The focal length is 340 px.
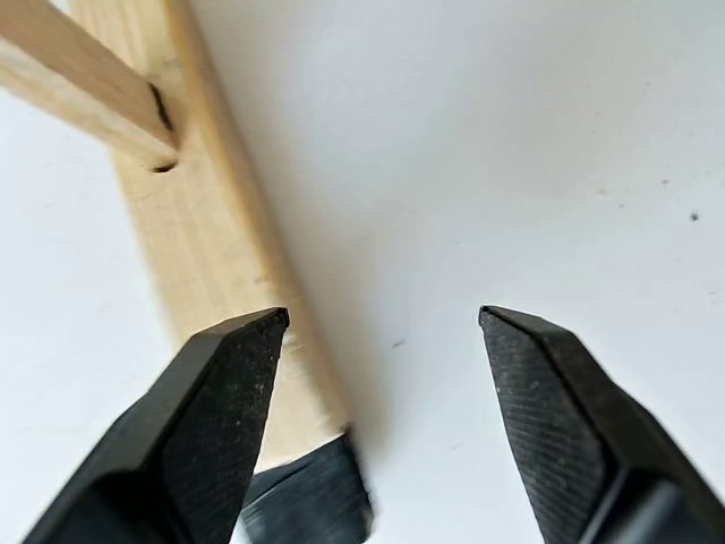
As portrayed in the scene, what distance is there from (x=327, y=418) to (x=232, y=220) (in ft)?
0.25

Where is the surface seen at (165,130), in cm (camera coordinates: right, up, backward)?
(-7.3, 5.8, -12.2)

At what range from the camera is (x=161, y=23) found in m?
0.13

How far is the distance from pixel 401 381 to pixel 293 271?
0.06 metres

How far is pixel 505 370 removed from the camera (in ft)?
0.28

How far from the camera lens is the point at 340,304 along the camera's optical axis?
4.92 inches

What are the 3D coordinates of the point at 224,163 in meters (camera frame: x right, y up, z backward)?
(-0.052, 0.046, -0.123)

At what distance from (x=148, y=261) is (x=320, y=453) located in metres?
0.09

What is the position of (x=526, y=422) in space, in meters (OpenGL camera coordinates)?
(0.033, -0.028, -0.074)

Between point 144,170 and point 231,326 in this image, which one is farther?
point 144,170

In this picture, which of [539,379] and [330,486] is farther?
[330,486]

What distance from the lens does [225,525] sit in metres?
0.07

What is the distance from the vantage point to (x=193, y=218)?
121mm

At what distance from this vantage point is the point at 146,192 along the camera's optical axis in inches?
4.86

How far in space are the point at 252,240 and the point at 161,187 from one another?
39mm

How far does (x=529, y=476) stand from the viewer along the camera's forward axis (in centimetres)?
7.2

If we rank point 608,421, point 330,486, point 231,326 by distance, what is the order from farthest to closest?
point 330,486, point 231,326, point 608,421

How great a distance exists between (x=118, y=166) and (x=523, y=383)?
0.494 ft

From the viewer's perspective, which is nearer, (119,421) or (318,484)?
(119,421)

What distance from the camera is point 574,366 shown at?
64 mm

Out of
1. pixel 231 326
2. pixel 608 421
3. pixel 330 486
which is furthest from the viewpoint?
pixel 330 486

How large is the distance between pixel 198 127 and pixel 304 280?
0.218ft

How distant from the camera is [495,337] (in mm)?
89
